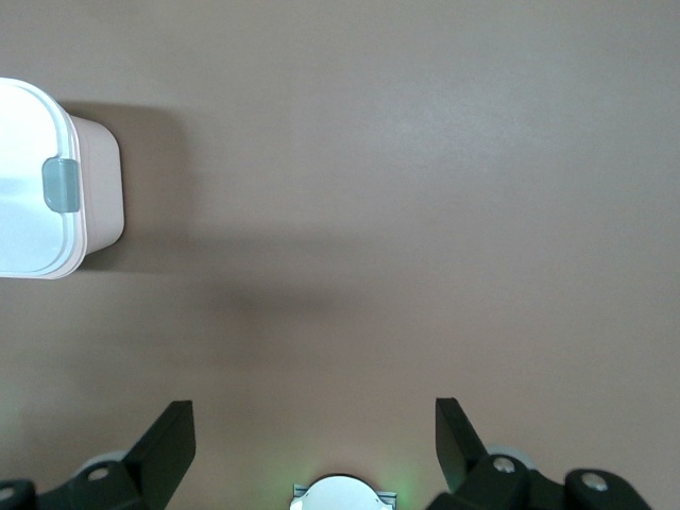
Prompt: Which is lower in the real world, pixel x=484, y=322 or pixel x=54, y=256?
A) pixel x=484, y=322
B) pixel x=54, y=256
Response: A)

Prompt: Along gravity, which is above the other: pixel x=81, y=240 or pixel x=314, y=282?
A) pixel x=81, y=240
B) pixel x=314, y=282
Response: A)

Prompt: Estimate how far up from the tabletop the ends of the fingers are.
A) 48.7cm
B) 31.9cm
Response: A)

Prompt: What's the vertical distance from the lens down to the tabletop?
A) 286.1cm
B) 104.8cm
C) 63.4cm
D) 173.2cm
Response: C)

